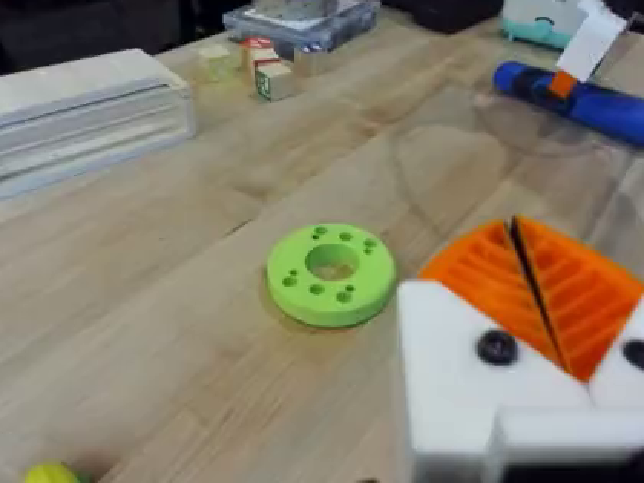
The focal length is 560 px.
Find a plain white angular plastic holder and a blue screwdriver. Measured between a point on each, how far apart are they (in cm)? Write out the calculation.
Plain white angular plastic holder: at (45, 123), depth ≈ 46.8 cm
Blue screwdriver: at (623, 115), depth ≈ 57.5 cm
Gap in the image plane ≈ 53.2 cm
Depth gap = 57.5 − 46.8 = 10.7 cm
Distance = √(gap in the image plane² + depth gap²) = √(53.2² + 10.7²) = 54.3 cm
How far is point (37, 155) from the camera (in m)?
0.468
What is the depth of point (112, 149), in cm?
49.5
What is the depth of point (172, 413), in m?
0.310
